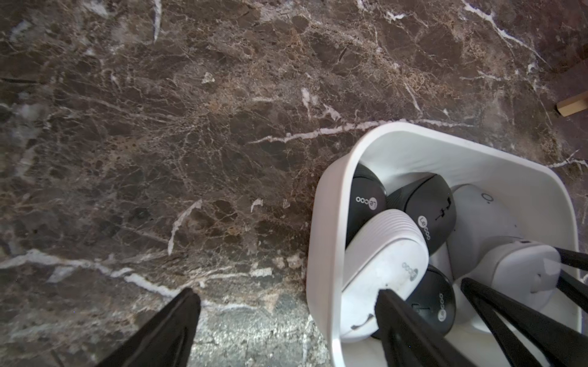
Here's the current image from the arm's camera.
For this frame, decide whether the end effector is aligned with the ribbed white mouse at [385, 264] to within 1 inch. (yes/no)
no
